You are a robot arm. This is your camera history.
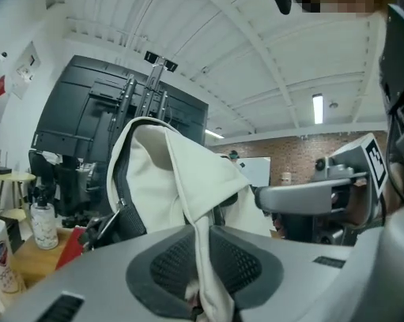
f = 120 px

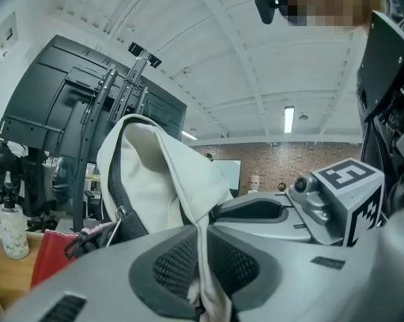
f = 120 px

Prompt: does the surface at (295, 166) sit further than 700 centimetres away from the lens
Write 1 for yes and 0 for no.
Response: 0

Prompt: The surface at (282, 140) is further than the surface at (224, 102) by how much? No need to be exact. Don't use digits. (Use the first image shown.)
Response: fifty-one centimetres

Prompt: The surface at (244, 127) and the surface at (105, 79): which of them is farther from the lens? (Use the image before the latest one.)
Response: the surface at (244, 127)

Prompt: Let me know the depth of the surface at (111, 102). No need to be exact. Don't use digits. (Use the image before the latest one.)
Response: fifty-six centimetres

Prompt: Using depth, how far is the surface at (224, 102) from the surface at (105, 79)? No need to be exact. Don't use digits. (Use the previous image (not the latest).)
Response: three hundred eight centimetres

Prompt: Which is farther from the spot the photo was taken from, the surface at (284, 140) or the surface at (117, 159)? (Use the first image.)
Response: the surface at (284, 140)

